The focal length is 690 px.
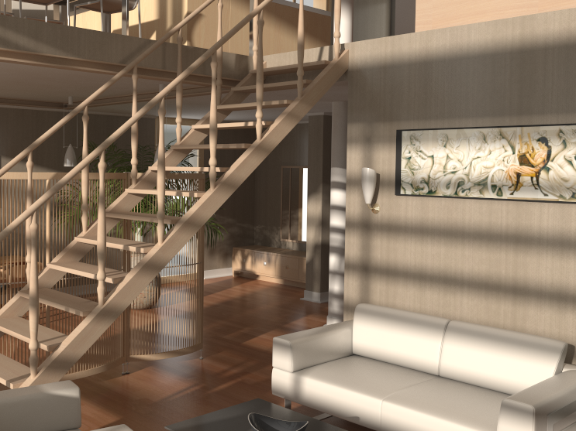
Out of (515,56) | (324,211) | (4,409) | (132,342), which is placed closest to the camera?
(4,409)

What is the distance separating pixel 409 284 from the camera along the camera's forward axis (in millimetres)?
5152

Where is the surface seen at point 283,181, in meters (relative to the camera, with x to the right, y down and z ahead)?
(-0.07, -0.53, 10.60)

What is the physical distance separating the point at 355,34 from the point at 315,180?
196 inches

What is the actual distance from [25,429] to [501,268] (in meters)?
3.08

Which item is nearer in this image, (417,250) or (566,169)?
(566,169)

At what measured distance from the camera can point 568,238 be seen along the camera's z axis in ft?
14.3

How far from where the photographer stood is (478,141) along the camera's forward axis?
15.4ft

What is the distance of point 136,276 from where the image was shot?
4.12 meters

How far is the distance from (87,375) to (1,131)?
13.3ft

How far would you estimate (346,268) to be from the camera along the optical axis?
5.55m

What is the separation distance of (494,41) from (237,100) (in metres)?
2.20

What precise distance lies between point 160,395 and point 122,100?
3745mm

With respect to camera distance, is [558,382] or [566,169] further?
[566,169]

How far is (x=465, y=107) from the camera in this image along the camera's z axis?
478 cm

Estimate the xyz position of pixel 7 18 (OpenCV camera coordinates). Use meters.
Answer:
(-1.89, -1.33, 4.50)

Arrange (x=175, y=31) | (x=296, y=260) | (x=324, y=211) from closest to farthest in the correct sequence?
(x=175, y=31)
(x=324, y=211)
(x=296, y=260)

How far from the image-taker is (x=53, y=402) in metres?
3.35

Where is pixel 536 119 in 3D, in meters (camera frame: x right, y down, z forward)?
(1.57, -0.61, 4.45)

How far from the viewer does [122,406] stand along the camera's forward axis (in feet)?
15.8

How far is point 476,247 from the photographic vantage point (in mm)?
4771

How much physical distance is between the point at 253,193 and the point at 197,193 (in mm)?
6540

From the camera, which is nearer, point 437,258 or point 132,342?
point 437,258
